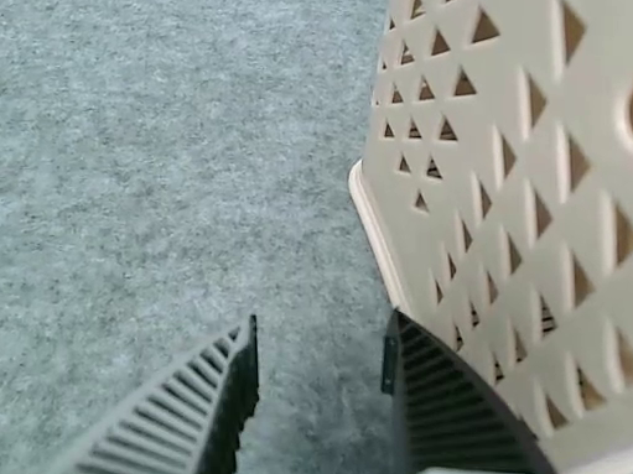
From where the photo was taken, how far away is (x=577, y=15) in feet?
0.285

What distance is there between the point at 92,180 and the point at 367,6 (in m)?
0.148

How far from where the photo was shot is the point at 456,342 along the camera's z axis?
0.155m

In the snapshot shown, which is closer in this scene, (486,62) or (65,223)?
(486,62)

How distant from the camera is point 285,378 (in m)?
0.175

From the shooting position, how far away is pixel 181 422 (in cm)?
9.3

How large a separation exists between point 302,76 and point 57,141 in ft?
0.327

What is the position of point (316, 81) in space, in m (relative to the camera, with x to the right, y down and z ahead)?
(0.000, -0.065, 0.234)

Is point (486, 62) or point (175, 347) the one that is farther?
point (175, 347)

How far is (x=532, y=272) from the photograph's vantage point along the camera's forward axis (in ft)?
0.371

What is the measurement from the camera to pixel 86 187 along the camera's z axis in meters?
0.196

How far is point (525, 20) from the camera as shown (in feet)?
0.324

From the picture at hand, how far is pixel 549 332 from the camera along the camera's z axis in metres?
0.111

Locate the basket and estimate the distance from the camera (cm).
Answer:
(532, 185), 10.7 cm

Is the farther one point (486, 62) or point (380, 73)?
point (380, 73)

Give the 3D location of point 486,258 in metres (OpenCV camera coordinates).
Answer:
(0.038, 0.005, 0.130)

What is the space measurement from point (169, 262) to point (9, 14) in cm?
13.6
